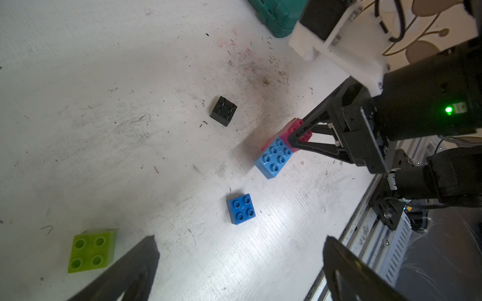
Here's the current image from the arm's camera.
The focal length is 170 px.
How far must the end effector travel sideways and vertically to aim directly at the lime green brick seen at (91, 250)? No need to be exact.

Correction is 0.15 meters left and 0.07 meters down.

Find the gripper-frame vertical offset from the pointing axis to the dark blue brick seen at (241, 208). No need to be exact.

Move 0.09 meters down.

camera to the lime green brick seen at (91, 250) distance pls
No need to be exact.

Estimated at 0.17 meters.

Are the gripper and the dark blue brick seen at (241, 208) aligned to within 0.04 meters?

No

